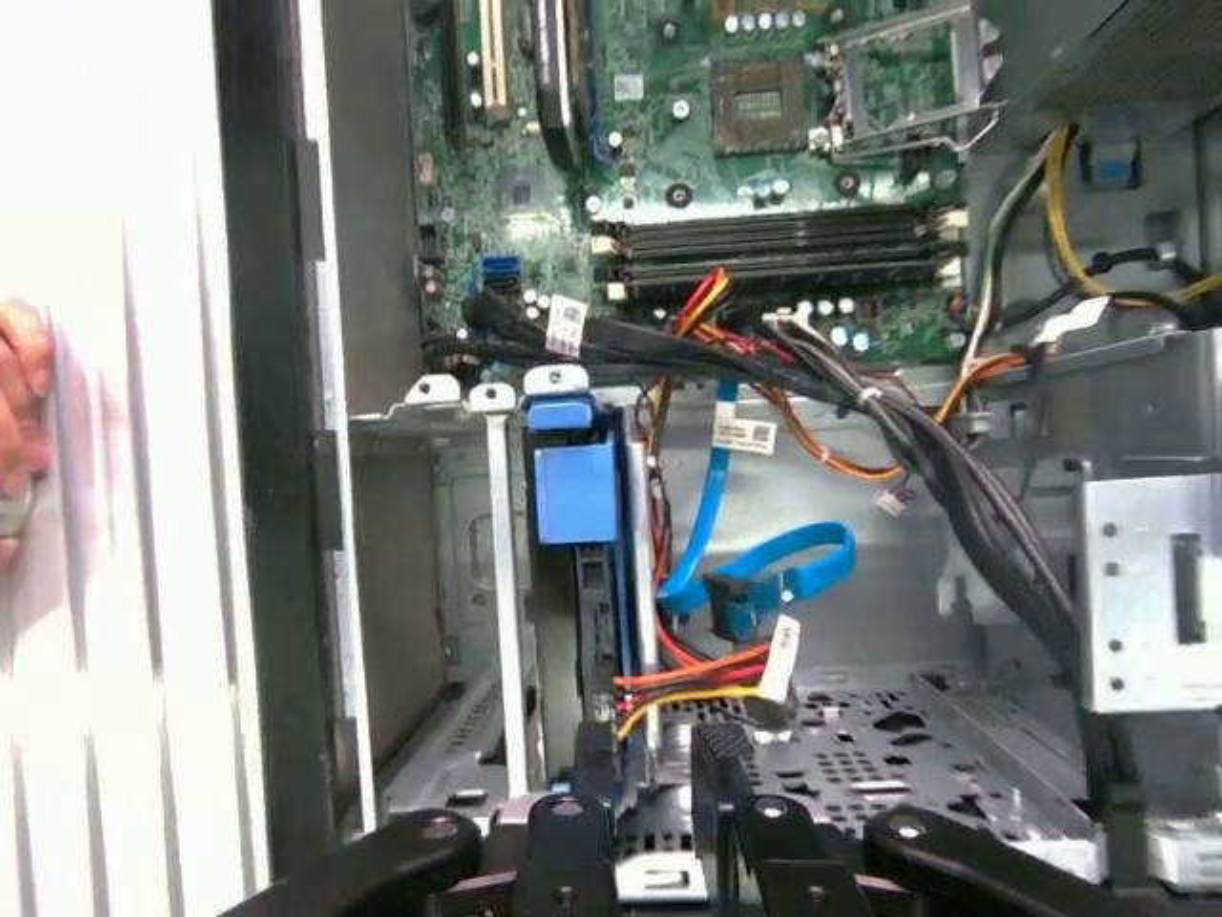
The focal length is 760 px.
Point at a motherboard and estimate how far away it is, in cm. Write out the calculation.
Pixel: (617, 151)
Endpoints: (417, 181), (961, 181)
Span in the image = 961 - 417 = 544 px
Real span ≈ 24.3 cm
Distance = focal length × real span / span in the image = 760 × 24.3 / 544 = 33.9 cm
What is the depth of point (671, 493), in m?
0.36
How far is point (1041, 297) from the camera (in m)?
0.34
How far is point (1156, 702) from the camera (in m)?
0.19
